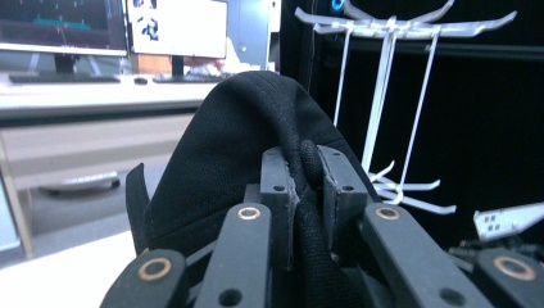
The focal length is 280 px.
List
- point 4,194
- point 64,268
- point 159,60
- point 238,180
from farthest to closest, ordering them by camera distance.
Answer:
point 159,60 > point 4,194 > point 64,268 > point 238,180

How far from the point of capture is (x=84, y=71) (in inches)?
62.68

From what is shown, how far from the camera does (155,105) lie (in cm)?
115.4

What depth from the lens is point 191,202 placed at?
5.07 inches

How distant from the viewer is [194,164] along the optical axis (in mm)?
132

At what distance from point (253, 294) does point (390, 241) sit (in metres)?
0.032

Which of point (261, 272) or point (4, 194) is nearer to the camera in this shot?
point (261, 272)

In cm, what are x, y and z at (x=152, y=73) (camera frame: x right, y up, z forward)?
(-77.7, 52.0, 179.3)

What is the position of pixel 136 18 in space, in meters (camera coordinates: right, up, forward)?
(-0.766, 0.766, 1.561)

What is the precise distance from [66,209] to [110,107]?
876mm

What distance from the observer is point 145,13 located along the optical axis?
1.583 meters

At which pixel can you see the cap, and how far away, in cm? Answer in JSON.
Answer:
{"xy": [238, 154], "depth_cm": 13.4}

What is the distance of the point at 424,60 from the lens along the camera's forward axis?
1161mm

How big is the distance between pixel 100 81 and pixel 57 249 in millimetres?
862

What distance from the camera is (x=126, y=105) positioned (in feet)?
3.563

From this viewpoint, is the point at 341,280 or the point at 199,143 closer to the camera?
the point at 341,280

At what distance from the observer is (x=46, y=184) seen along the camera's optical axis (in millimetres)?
1217

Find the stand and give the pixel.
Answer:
(385, 96)

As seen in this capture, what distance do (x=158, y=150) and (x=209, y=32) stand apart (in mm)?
896
